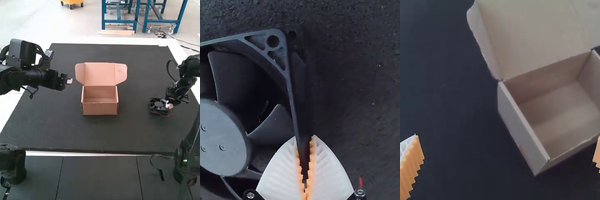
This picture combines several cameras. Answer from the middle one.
<question>How far does the point at (x=327, y=43) lie from the point of view of this shot?</question>
<answer>approx. 11 cm</answer>
<question>In three-dimensional space, how far apart are the point at (x=354, y=123) and the point at (x=382, y=93)?</question>
<answer>approx. 2 cm</answer>
<question>Please determine how far apart the point at (x=375, y=156) and the point at (x=338, y=153) are.</question>
<answer>approx. 2 cm</answer>
<question>How far is the point at (x=375, y=156) from where the picture was taken?</question>
<answer>approx. 13 cm</answer>
<question>Find the distance between the point at (x=354, y=123) and the camera.</question>
<answer>approx. 12 cm</answer>
<question>What's the camera depth reading for the point at (x=320, y=61)?</question>
<answer>approx. 11 cm</answer>
